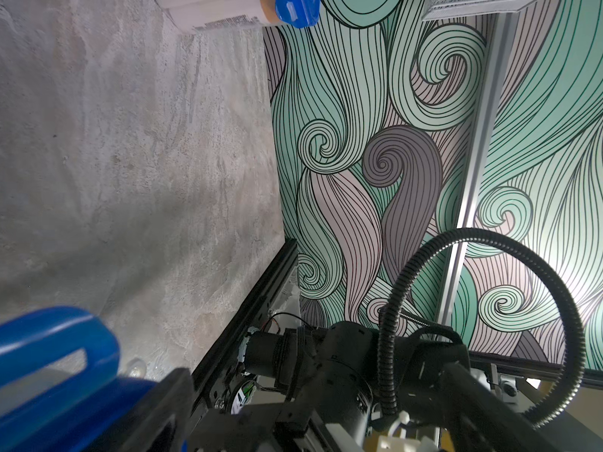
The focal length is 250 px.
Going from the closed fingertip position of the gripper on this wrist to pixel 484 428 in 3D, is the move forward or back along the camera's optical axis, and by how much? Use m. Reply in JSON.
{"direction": "back", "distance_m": 0.028}

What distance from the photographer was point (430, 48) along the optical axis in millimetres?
458

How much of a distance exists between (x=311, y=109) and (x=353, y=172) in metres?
0.16

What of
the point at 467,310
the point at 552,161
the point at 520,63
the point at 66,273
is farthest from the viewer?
the point at 467,310

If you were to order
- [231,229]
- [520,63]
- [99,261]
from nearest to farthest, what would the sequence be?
[99,261] → [231,229] → [520,63]

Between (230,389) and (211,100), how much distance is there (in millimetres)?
378

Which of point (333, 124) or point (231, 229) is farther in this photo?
point (333, 124)

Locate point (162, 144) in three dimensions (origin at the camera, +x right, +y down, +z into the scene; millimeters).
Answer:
(-138, -76, 265)

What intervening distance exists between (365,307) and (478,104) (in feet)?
1.73

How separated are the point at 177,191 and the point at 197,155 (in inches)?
2.04

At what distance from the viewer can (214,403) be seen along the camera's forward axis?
348mm

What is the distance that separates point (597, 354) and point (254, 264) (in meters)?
0.86

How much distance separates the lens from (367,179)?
58.1 centimetres

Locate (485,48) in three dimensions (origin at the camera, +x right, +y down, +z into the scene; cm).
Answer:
(32.8, -29.5, 43.7)

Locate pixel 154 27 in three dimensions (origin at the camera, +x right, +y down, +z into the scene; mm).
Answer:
(-137, -173, 248)

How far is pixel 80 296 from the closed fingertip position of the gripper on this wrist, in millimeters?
203

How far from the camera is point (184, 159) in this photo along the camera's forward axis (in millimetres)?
293

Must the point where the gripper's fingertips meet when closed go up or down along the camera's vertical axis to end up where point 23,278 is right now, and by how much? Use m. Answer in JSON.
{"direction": "up", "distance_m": 0.021}

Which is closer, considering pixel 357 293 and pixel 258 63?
pixel 258 63

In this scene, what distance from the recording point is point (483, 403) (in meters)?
0.07

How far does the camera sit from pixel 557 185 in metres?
0.48

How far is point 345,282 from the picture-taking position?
0.71 metres

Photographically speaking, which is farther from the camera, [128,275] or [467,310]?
[467,310]

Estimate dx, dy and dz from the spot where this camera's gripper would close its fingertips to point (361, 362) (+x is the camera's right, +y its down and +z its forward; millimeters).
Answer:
(47, 59, 123)

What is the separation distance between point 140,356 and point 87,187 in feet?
0.51

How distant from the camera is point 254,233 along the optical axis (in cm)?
46.1

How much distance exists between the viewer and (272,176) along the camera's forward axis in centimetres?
51.8
